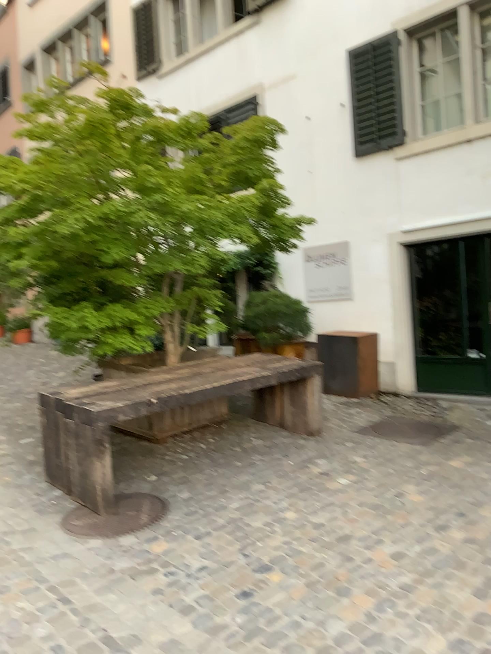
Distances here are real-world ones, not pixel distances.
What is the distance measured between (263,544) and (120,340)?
7.50 ft

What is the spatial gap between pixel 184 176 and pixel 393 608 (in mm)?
3481

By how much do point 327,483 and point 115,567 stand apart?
174 cm

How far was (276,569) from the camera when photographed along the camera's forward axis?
2.95 metres

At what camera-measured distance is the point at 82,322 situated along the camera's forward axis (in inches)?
178

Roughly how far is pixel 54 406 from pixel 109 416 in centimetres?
60

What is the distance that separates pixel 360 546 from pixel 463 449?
2062mm

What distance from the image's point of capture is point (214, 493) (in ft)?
13.2

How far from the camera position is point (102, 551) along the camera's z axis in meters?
3.23

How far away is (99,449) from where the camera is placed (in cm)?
381

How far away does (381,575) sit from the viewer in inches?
112

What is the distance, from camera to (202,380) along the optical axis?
15.2 feet

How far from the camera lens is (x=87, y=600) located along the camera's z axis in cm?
272

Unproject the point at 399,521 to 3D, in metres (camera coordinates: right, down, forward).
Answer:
(0.97, 1.24, 3.46)

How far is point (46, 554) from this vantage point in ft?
10.6

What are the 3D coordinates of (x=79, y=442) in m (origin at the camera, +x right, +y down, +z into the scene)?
(-1.20, 0.84, 3.93)

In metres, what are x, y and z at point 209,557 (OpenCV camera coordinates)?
(-0.21, 1.33, 3.12)
